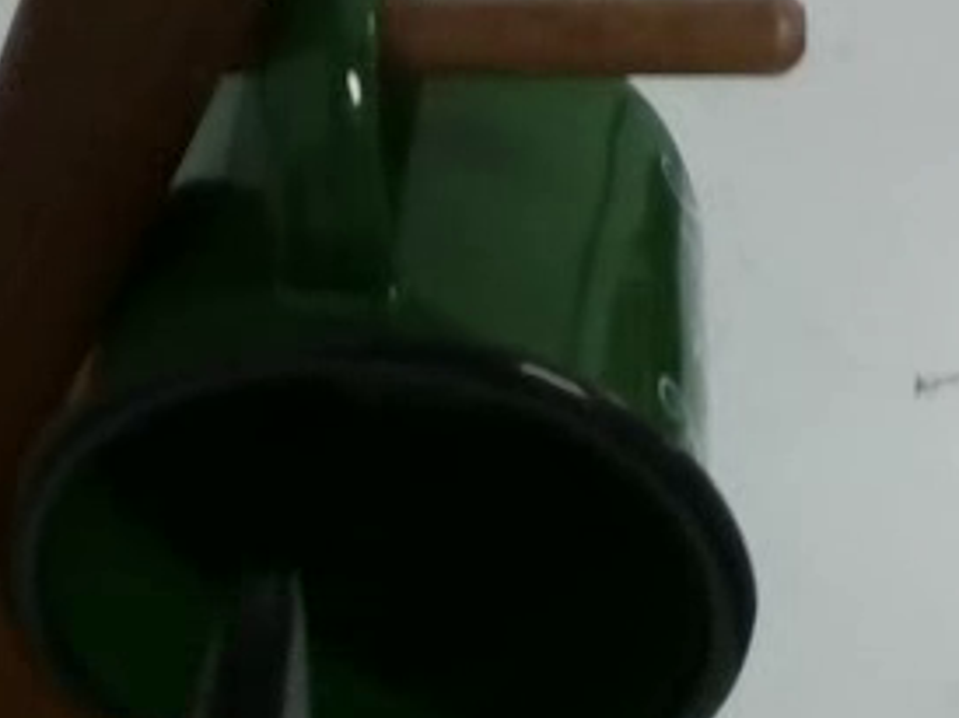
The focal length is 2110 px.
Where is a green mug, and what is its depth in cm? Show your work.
Pixel: (397, 351)
Edge pixels: (143, 261), (746, 565)
Size in pixels = √((746 - 143)² + (565 - 261)²) = 675 px
Physical size ≈ 8.0 cm
Depth = focal length × physical size / size in pixels = 2110 × 8.0 / 675 = 25.0 cm
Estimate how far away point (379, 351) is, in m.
0.230
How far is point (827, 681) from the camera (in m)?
0.408
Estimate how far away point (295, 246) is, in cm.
23.3
